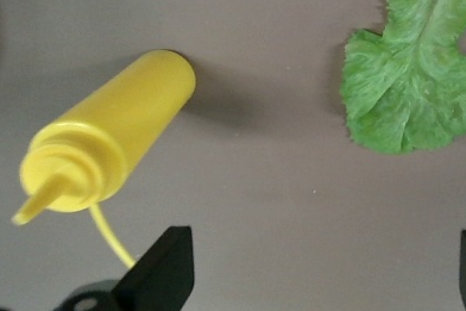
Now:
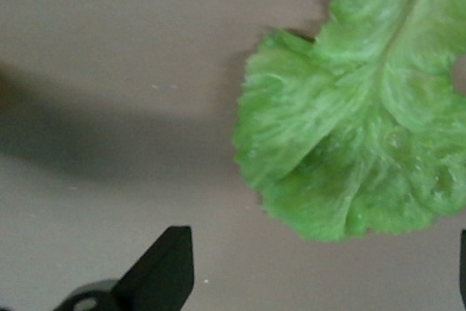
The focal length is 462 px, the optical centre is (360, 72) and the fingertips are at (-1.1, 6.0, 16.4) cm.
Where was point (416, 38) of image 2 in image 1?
[436, 28]
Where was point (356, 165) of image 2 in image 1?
[406, 104]
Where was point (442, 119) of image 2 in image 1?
[454, 70]
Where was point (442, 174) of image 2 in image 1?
[456, 107]
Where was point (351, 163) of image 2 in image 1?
[403, 103]
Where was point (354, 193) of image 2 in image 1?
[406, 122]
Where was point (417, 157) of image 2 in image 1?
[441, 98]
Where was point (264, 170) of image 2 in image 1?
[358, 107]
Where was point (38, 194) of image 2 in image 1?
[215, 139]
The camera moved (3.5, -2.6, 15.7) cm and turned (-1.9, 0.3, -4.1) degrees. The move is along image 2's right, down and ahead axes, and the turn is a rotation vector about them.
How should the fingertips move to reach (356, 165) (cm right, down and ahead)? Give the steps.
Match in image 1: (406, 104)
Lens distortion: small
Without the rotation = (406, 104) rotated by (1.9, -0.3, 4.1) degrees = (402, 92)
Shift in y = 92 - 165 = -73 px
Pixels from centre = 92 - 72 = 20 px
Depth = (focal length * move down - pixels from centre * move ahead) / shift = (462 * (-2.6) - 20 * 15.7) / (-73) = (-1201.2 - 314) / (-73) = -1515.2 / (-73) = 20.8 cm
Right of the camera = (x - centre x) * depth / focal length = (356 - 360) * 20.8 / 462 = -0.2 cm
Down from the camera = (y - centre y) * depth / focal length = (165 - 72) * 20.8 / 462 = 4.2 cm
Offset = (right, down, depth) - fingertips = (-0.2, 4.2, 20.8) - (-1.1, 6.0, 16.4) = (0.9, -1.8, 4.4) cm
Would the fingertips close on that exact spot? no
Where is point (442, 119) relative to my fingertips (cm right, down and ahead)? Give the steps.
Match in image 1: (454, 70)
Lens distortion: small
Without the rotation = (454, 70) rotated by (1.9, -0.3, 4.1) degrees = (452, 61)
Shift in y = 61 - 119 = -58 px
Pixels from centre = 61 - 72 = -11 px
Depth = (focal length * move down - pixels from centre * move ahead) / shift = (462 * (-2.6) - (-11) * 15.7) / (-58) = (-1201.2 - (-172.7)) / (-58) = -1028.5 / (-58) = 17.7 cm
Right of the camera = (x - centre x) * depth / focal length = (442 - 360) * 17.7 / 462 = 3.1 cm
Down from the camera = (y - centre y) * depth / focal length = (119 - 72) * 17.7 / 462 = 1.8 cm
Offset = (right, down, depth) - fingertips = (3.1, 1.8, 17.7) - (-1.1, 6.0, 16.4) = (4.2, -4.2, 1.3) cm
Would the fingertips close on that exact spot? no
